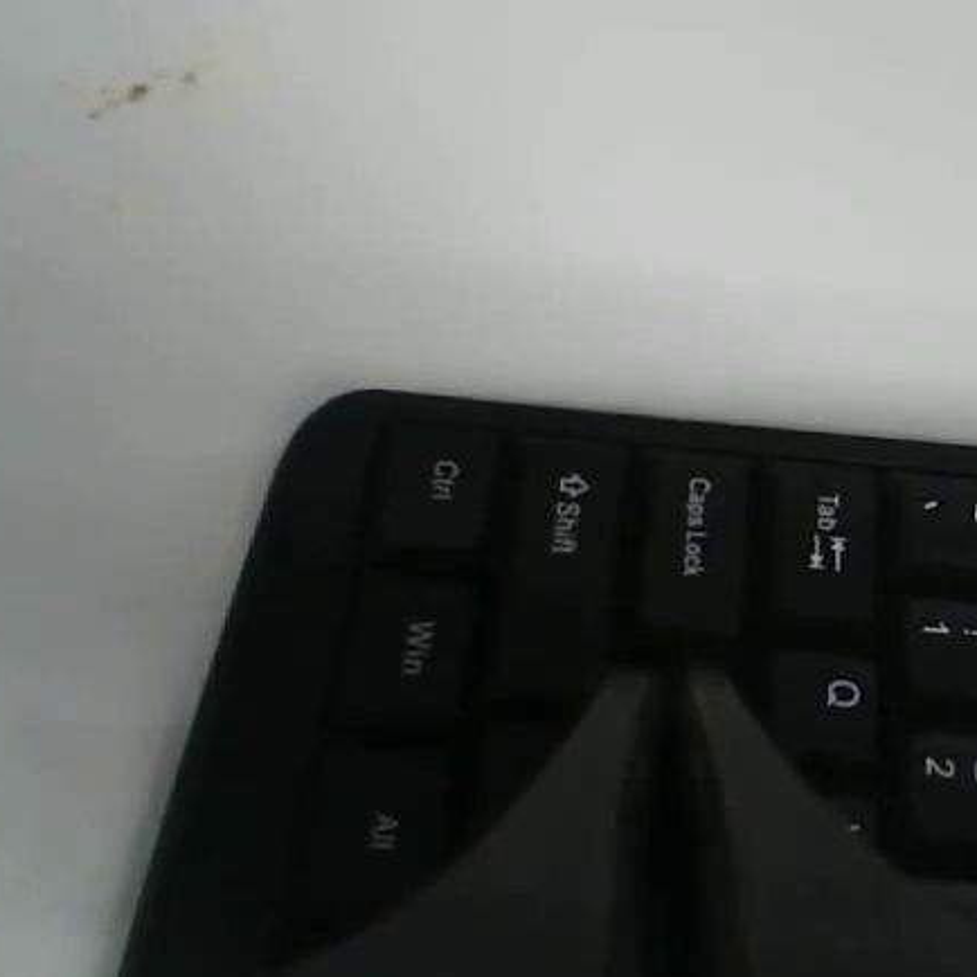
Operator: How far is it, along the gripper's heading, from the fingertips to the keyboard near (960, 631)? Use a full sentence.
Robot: Measured along the approach axis, the fingertips are short of the keyboard near (960, 631) by 38 millimeters.
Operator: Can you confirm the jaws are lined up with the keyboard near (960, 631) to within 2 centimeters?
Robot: No
